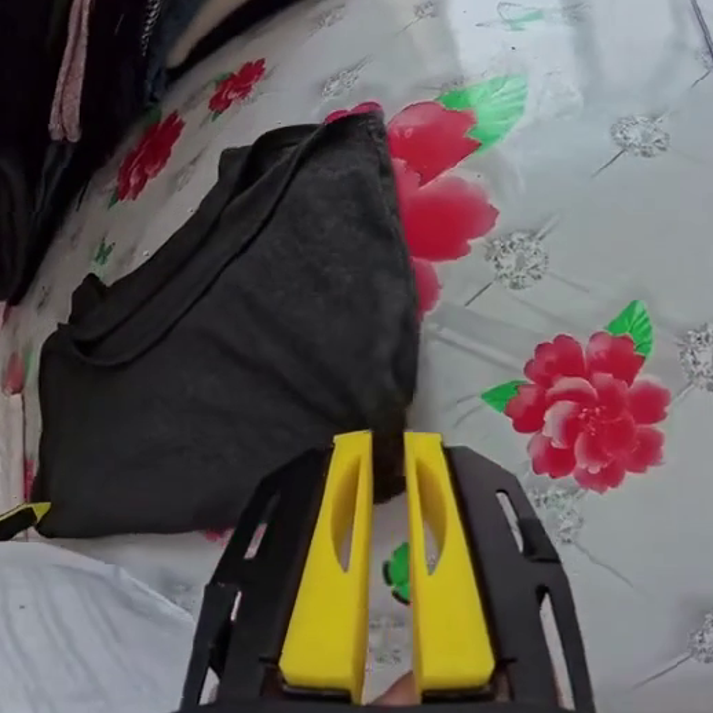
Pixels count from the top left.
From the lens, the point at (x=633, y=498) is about 14 centimetres away.
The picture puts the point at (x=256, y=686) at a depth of 5 centimetres.
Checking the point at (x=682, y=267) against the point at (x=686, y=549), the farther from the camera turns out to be the point at (x=682, y=267).
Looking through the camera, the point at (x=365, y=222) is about 22 centimetres away.
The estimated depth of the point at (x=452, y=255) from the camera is 20 centimetres.
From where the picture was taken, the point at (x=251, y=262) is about 27 centimetres away.
